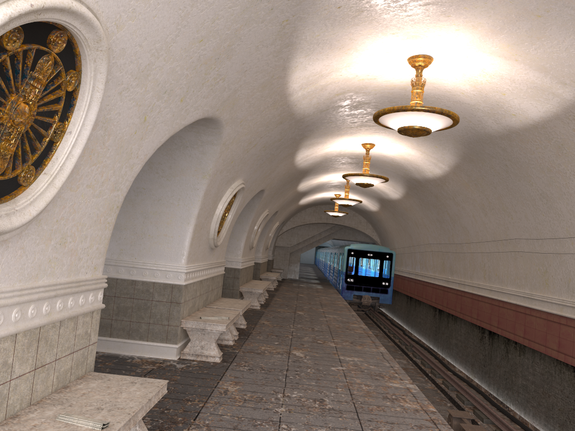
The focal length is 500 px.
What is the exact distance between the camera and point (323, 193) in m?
19.8

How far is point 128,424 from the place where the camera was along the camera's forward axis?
292 centimetres

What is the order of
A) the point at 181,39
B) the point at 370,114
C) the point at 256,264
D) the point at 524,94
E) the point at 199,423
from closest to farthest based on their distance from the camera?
the point at 181,39 → the point at 199,423 → the point at 524,94 → the point at 370,114 → the point at 256,264

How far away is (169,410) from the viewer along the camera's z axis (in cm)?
456

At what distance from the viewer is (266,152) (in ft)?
27.1

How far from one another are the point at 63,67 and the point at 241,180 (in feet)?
18.8

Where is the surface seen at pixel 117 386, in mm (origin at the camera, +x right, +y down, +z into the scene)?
(-1189, 1196, 3484)

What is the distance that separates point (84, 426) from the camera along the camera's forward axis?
8.90 ft

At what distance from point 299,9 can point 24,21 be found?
8.74ft

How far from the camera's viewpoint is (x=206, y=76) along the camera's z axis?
4.15 metres

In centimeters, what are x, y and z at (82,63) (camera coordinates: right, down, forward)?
(-106, -79, 256)

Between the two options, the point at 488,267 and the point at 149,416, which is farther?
the point at 488,267

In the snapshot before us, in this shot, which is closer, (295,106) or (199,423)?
(199,423)

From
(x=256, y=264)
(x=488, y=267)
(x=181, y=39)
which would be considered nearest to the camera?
(x=181, y=39)

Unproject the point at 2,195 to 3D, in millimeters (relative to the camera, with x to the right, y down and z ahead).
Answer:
(-1475, -106, 2577)

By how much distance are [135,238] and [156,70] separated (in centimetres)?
367

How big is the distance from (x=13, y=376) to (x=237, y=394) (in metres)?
2.88

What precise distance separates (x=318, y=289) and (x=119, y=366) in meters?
15.5

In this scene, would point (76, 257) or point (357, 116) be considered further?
point (357, 116)

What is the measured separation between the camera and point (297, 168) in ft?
39.0

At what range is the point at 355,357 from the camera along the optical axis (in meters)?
7.78

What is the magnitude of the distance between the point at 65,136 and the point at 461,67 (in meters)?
4.89

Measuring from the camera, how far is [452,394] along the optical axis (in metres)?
10.1
